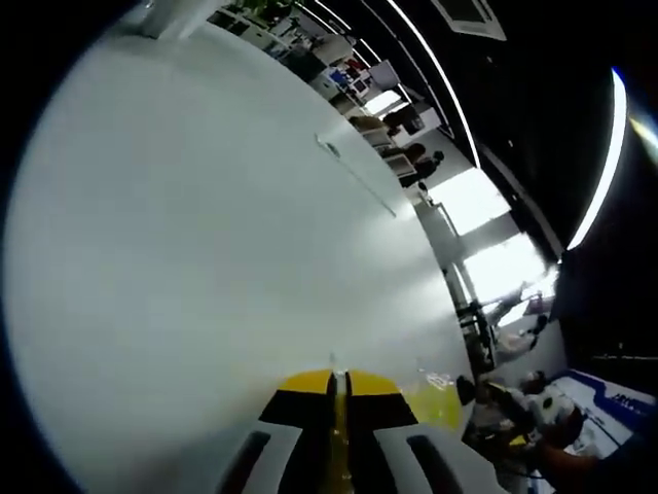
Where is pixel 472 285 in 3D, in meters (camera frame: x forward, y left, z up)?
(4.070, -2.859, -0.369)

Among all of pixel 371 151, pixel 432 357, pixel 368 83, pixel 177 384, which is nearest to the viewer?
pixel 177 384

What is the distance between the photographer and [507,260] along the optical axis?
3.710 meters

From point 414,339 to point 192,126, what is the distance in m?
0.369

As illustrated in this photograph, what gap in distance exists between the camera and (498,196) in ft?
13.248

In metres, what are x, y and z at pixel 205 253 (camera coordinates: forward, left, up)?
(0.106, 0.076, 0.008)

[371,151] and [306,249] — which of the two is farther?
[371,151]

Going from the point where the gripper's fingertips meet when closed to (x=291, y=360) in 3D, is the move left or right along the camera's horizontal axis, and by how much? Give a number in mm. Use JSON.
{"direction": "left", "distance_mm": 27}

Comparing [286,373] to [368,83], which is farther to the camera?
[368,83]

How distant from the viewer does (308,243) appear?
19.1 centimetres

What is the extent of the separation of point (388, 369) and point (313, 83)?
3.053m

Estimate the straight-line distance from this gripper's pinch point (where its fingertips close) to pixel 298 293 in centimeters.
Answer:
5.2

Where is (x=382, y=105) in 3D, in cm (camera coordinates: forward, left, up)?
(513.9, -130.2, 493.5)

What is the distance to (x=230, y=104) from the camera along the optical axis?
0.180 m

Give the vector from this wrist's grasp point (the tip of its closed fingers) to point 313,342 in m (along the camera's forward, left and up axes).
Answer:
(0.019, 0.016, 0.000)

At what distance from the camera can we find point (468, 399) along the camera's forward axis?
0.387 m

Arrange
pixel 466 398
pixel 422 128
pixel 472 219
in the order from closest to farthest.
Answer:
pixel 466 398 → pixel 422 128 → pixel 472 219

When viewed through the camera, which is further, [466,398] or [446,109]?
[446,109]

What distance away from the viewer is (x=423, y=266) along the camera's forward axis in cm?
55.8

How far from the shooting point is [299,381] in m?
0.091

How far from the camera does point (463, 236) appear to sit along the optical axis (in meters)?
4.446

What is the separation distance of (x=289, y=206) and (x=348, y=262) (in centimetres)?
8.5

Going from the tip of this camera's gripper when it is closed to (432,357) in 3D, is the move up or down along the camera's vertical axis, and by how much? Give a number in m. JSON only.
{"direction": "down", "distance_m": 0.102}

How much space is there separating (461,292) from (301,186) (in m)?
2.073

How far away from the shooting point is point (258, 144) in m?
0.193

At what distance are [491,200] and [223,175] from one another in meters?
5.715

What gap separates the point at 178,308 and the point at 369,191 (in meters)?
0.432
